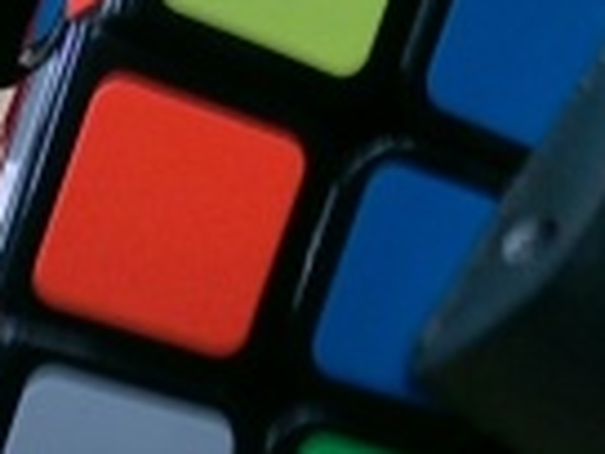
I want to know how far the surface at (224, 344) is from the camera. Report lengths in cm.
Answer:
Approximately 8.8 cm
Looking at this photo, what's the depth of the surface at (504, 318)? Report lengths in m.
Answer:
Approximately 0.081 m
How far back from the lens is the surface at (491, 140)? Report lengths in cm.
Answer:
Approximately 9.4 cm
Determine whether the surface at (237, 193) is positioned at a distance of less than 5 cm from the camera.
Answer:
No
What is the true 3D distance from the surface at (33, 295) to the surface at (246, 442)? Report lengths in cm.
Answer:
Approximately 2.4 cm
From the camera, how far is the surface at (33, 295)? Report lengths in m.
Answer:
Approximately 0.084 m
